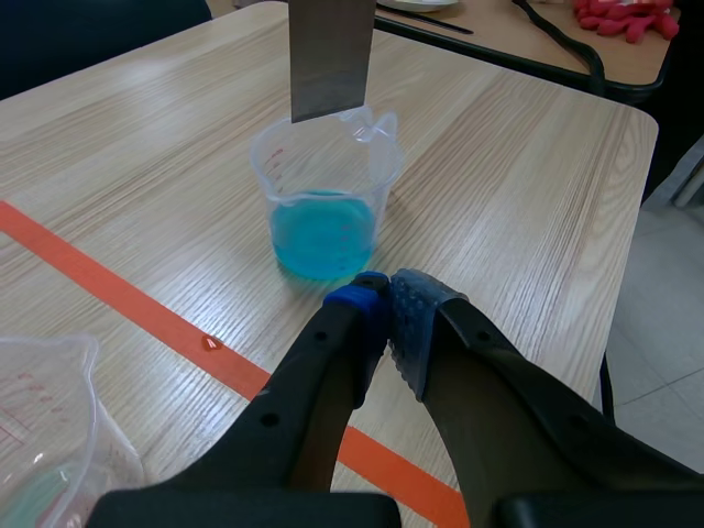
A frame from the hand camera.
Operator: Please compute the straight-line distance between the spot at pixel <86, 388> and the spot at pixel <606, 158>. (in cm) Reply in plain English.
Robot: A straight line from the spot at pixel <86, 388> to the spot at pixel <606, 158> would be 49.0 centimetres long.
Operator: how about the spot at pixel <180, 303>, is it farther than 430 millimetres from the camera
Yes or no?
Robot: No
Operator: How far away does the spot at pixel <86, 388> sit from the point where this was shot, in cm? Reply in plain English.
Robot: The distance between the lens and the spot at pixel <86, 388> is 24.5 centimetres.
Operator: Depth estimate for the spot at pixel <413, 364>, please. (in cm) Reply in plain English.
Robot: The camera is separated from the spot at pixel <413, 364> by 11.6 centimetres.
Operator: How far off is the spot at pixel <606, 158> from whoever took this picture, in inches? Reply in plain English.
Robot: The spot at pixel <606, 158> is at a depth of 17.3 inches.
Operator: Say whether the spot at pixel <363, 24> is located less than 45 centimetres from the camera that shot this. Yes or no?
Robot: Yes
